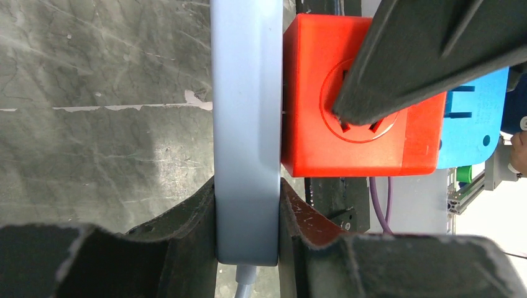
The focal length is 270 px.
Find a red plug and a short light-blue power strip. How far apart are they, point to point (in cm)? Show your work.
Red plug: at (353, 131), depth ≈ 9.7 cm
Short light-blue power strip: at (246, 124), depth ≈ 10.1 cm
Gap in the image plane ≈ 3.9 cm
Depth gap = 10.1 − 9.7 = 0.4 cm
Total distance = √(gap in the image plane² + depth gap²) = √(3.9² + 0.4²) = 3.9 cm
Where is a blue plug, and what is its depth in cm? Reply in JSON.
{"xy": [468, 118], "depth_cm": 13.1}
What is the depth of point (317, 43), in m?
0.09
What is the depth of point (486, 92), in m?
0.13
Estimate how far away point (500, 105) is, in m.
0.14
